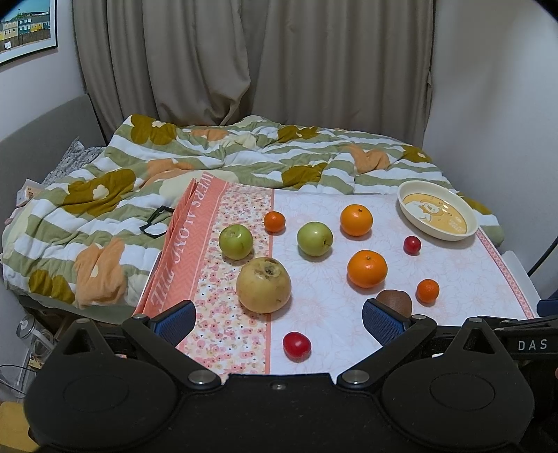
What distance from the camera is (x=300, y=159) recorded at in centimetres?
105.4

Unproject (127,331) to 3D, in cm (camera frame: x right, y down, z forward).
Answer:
(-5.7, 3.3, 8.2)

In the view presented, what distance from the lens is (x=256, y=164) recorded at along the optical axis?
3.280 feet

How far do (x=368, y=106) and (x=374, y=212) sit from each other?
49.49 inches

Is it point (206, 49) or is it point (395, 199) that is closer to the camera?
point (395, 199)

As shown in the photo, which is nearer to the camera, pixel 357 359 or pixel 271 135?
pixel 357 359

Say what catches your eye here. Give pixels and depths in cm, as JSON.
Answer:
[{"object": "red fruit", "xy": [296, 346], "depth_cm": 27.9}, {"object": "pear", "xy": [263, 285], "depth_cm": 30.3}, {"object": "bowl", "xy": [412, 218], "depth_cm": 45.7}, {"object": "cloth", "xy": [453, 265], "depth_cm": 39.6}]

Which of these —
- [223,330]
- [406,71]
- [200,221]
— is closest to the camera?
[223,330]

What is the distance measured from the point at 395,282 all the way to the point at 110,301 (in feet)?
2.320

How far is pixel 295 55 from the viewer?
121.0cm

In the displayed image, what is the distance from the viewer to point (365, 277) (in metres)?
0.344

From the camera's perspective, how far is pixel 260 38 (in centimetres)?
110.3

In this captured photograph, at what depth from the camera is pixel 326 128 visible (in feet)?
4.591

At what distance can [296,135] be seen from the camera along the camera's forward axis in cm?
128.7

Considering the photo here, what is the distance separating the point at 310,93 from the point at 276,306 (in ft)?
4.762

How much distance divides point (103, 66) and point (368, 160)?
1627 mm

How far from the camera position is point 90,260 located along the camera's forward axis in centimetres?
64.1

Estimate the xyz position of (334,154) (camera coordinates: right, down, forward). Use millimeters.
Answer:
(240, -383, 1064)
